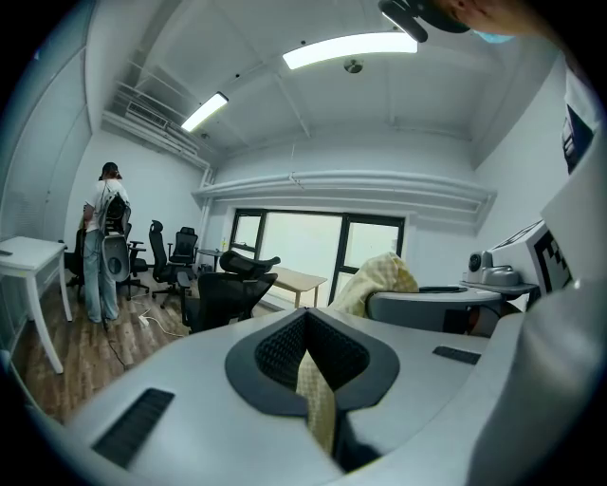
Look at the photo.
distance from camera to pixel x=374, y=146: 196.3 centimetres
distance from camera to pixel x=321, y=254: 258.0 centimetres
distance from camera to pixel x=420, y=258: 168.5 centimetres
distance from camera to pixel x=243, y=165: 310.6 centimetres
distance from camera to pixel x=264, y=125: 245.1 centimetres
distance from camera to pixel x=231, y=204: 324.2 centimetres
